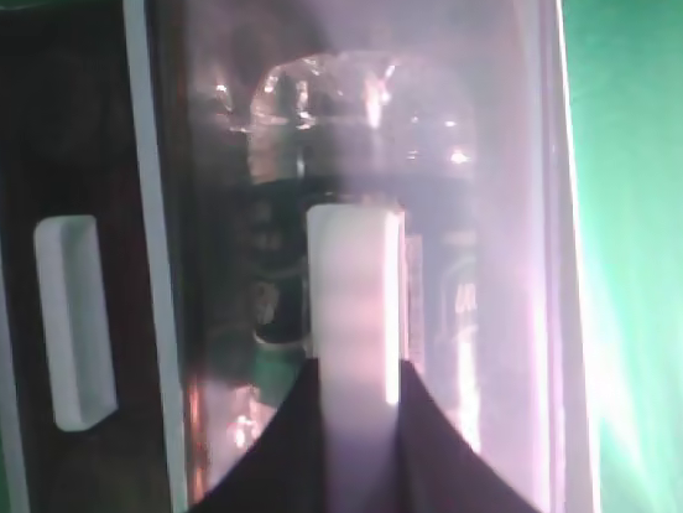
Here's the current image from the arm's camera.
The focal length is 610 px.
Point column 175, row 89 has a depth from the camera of 29.7 centimetres.
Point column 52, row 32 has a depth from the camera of 32.2 centimetres.
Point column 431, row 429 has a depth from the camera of 8.9 centimetres.
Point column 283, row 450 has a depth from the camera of 8.3 centimetres.
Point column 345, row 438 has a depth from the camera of 9.8 centimetres.
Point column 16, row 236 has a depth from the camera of 32.7 centimetres.
